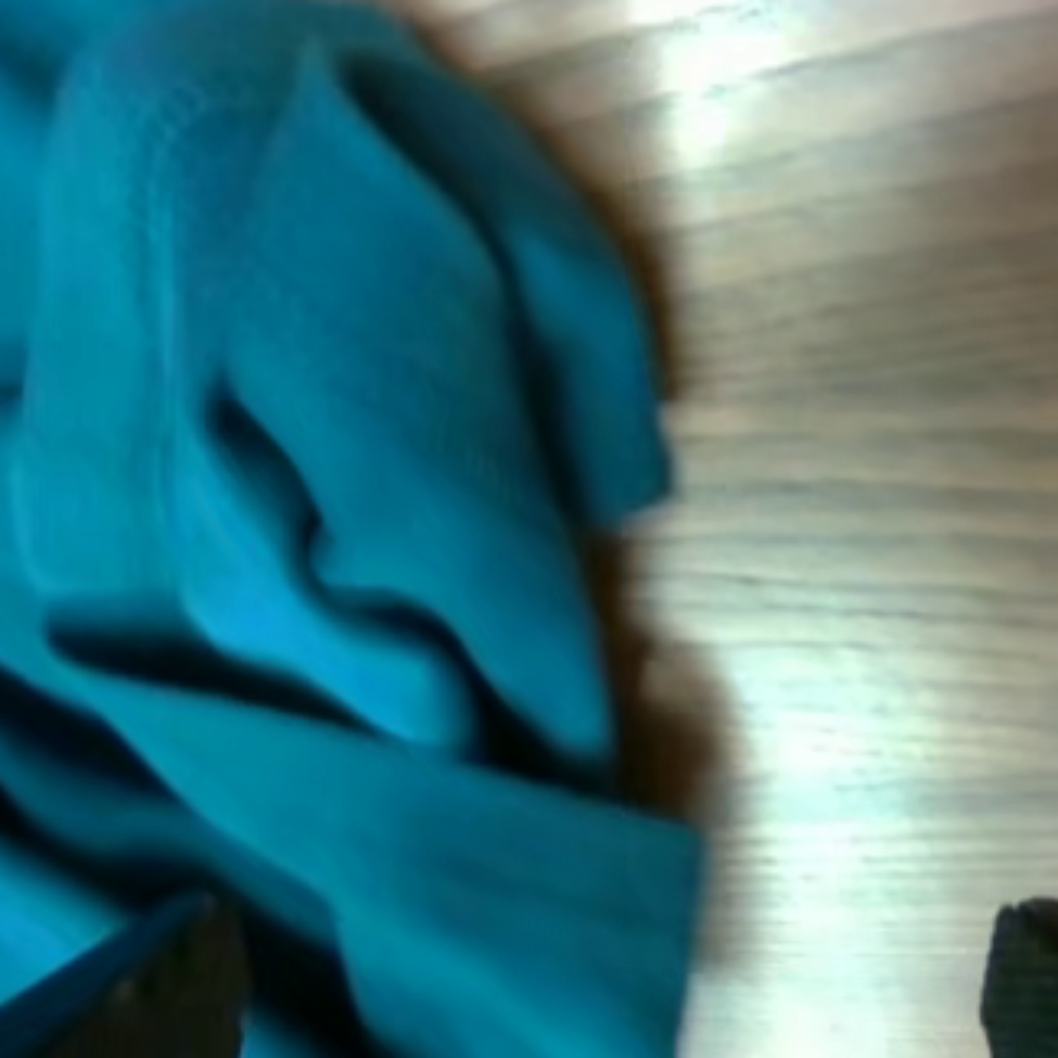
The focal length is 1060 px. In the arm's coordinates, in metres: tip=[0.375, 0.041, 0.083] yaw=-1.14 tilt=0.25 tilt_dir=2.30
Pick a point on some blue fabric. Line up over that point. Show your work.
Blue fabric: at (118, 408)
Going straight down, the gripper lands at: (751, 509)
Gap right in the image: about -0.085 m
Gap up in the image: about 0.025 m
Image right, in the arm's axes = (cos(yaw), sin(yaw)) = (cos(-1.14), sin(-1.14)) = (0.418, -0.909)
Image up, in the arm's axes = (-sin(yaw), cos(yaw)) = (0.909, 0.418)
Move = gap right * image right + gap up * image up = -0.085 * (0.418, -0.909) + 0.025 * (0.909, 0.418) = (-0.013, 0.088) m
New position = tip + move = (0.375, 0.041) + (-0.013, 0.088) = (0.362, 0.129) m
Distance to move = sqrt((-0.013)^2 + 0.088^2) = 0.089 m
Lined up already (within 0.02 m)? 0.089 >= 0.02, so no
